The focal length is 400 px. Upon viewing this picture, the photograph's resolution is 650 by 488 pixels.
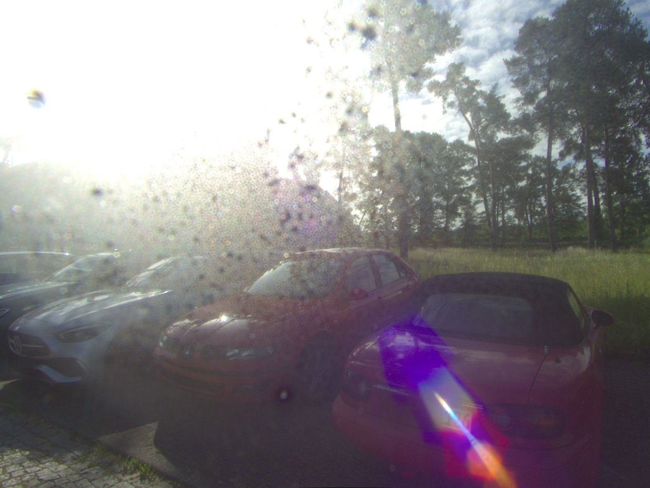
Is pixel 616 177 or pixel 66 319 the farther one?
pixel 616 177

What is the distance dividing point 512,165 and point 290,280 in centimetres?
5090

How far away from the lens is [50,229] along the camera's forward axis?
213ft

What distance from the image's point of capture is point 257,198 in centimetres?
1304

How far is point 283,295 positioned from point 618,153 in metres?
47.4

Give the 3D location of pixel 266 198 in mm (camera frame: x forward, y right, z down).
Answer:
(15168, -2193, -1639)

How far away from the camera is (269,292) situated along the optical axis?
15.4ft

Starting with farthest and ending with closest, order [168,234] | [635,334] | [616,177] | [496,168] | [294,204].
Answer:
1. [168,234]
2. [496,168]
3. [616,177]
4. [294,204]
5. [635,334]

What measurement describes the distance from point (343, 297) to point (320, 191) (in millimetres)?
11029

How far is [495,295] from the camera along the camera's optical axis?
9.63 feet

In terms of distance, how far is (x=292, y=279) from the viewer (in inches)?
232

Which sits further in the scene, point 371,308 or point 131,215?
point 131,215

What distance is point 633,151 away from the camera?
39017mm

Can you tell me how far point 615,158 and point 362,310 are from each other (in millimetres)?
46771

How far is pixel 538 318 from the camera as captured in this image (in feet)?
11.4

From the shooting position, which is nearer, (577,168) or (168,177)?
(168,177)

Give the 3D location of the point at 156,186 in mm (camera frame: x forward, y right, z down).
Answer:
(11786, -4865, -1601)

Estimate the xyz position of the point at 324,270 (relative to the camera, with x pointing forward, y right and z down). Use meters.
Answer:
(5.72, -0.01, 0.37)

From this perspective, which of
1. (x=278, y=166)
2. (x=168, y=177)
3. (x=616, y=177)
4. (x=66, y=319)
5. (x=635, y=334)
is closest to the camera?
(x=66, y=319)

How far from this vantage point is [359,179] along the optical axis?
5781 centimetres

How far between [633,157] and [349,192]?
33582mm

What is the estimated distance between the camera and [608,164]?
120ft

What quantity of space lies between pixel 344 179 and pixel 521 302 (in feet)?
180
